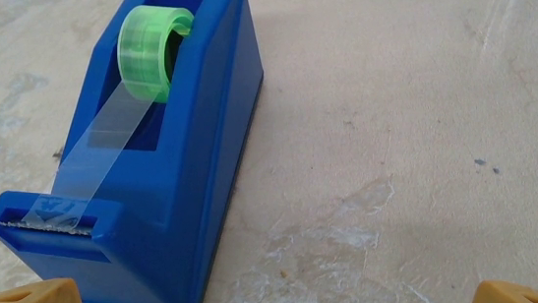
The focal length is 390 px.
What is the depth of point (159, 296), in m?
0.14
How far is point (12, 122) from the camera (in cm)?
24.5
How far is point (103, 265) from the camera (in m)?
0.12
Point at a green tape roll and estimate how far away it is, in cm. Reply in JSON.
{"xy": [144, 45], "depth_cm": 14.9}
